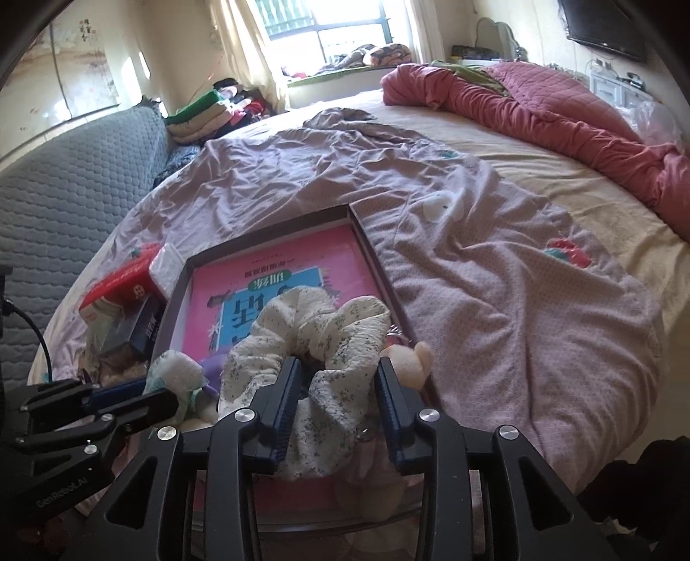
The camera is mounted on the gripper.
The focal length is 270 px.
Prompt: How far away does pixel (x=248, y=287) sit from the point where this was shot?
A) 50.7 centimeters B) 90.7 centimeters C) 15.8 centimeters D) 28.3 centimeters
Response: D

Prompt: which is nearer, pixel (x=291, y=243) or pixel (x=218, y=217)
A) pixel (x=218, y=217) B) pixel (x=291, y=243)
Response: B

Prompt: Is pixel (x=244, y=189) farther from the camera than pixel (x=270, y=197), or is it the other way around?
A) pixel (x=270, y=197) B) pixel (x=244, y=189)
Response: B

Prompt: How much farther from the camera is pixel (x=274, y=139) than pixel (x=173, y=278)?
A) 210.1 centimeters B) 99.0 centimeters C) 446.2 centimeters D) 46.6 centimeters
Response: D

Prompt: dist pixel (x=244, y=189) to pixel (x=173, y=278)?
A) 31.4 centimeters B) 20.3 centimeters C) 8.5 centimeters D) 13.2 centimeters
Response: A

